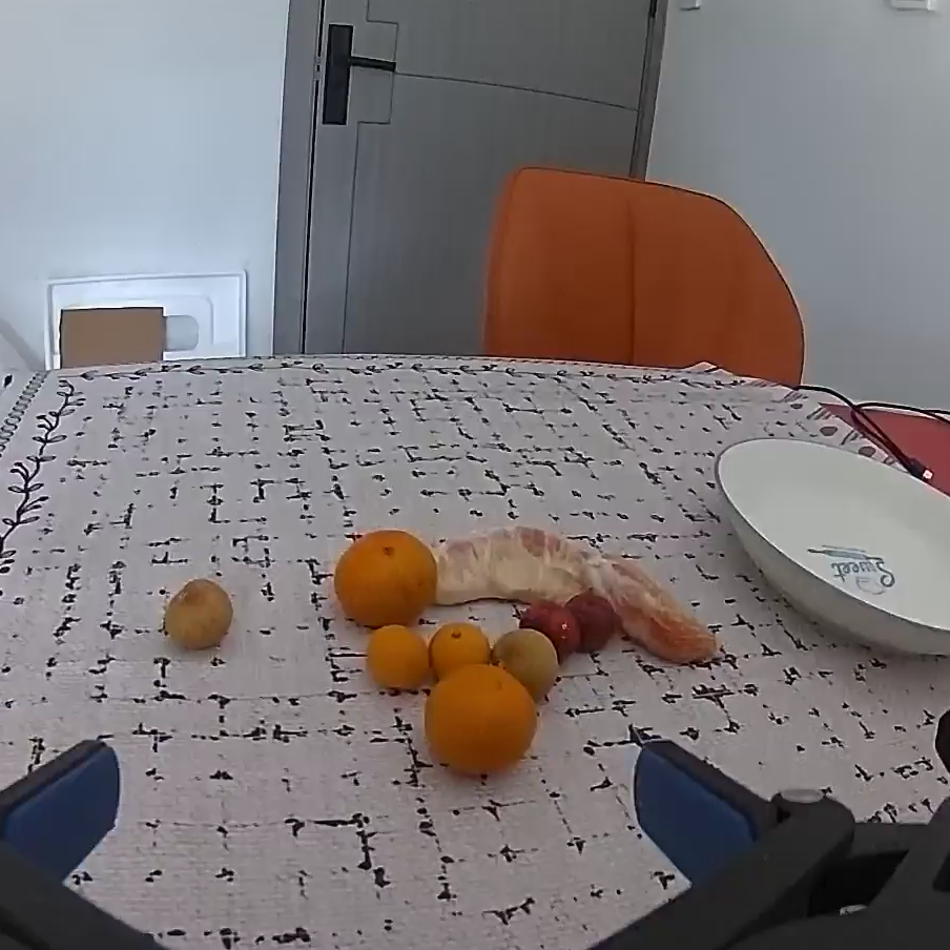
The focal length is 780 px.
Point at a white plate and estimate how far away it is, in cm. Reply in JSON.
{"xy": [870, 550], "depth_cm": 40.7}
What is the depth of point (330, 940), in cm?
20.2
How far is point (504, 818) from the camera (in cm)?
24.5
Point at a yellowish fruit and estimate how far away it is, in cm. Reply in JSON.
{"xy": [397, 659], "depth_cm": 28.9}
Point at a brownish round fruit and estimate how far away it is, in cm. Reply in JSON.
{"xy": [596, 621], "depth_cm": 31.8}
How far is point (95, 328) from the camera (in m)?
1.64
